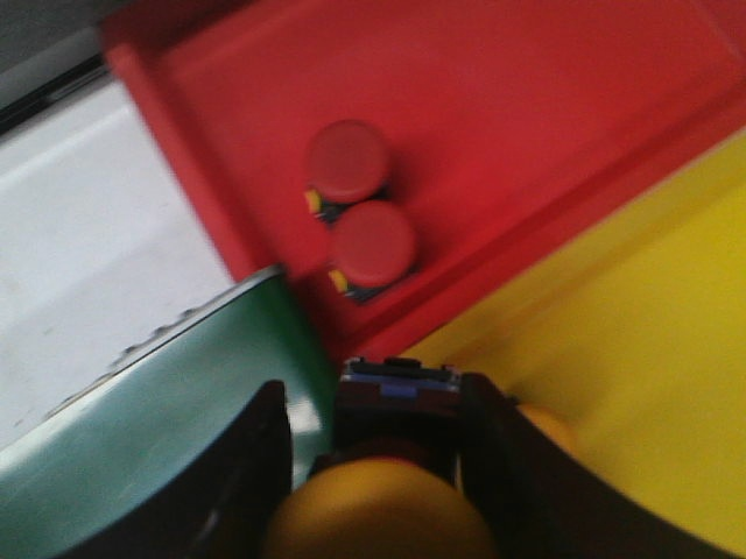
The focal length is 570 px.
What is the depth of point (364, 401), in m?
0.110
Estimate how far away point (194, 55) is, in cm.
34.9
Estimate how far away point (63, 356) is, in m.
0.317
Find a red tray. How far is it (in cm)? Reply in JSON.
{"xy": [527, 113], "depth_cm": 33.6}
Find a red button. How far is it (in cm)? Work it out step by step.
Position in the image: (374, 243)
Edge pixels: (374, 200), (374, 287)
Size in the image = 287 - 200 = 87 px
True size ≈ 3.8 cm
Depth = focal length * true size / size in the image = 570 * 3.8 / 87 = 24.9 cm
